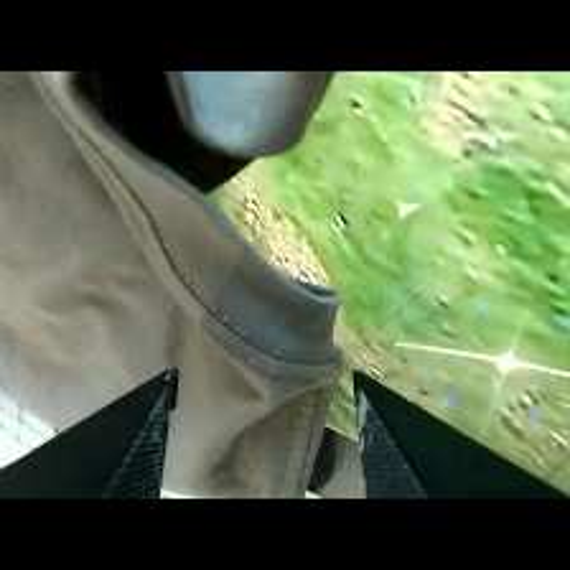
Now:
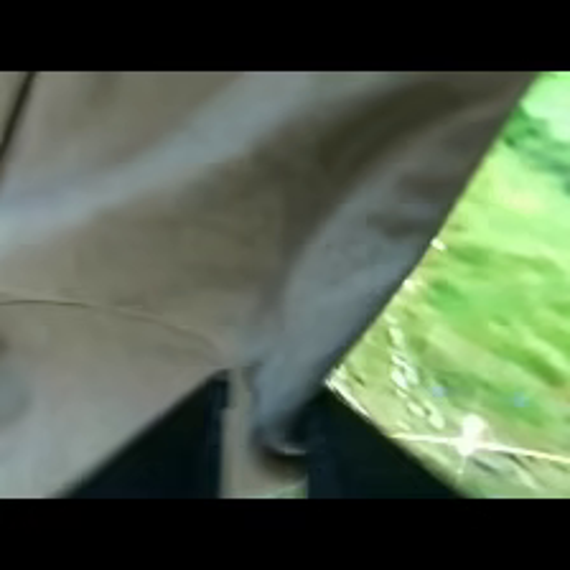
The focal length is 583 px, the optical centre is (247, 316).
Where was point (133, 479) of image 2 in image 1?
on the gripper
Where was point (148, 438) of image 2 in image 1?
on the gripper
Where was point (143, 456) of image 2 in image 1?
on the gripper
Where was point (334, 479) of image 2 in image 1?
on the gripper
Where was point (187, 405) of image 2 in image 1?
on the gripper
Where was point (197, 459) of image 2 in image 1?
on the gripper
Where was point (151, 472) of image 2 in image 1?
on the gripper
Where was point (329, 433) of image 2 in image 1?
on the gripper
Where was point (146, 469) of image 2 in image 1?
on the gripper
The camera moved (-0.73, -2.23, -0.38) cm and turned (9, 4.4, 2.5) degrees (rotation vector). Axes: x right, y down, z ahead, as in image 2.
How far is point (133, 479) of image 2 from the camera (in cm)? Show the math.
In image 1: it moves with the camera, so can't triangulate
Depth by eye ≈ 10.3 cm
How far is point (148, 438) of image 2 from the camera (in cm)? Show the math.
In image 1: it moves with the camera, so can't triangulate
Depth by eye ≈ 11.9 cm
